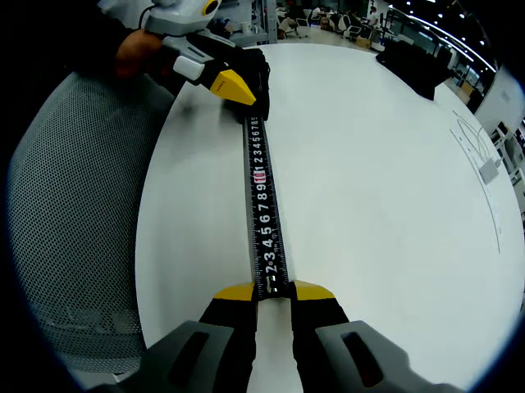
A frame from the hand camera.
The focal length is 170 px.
Seen from the camera, the tape measure at (267, 246) lies at a depth of 127 millimetres.
The width of the tape measure at (267, 246) is 25 millimetres.
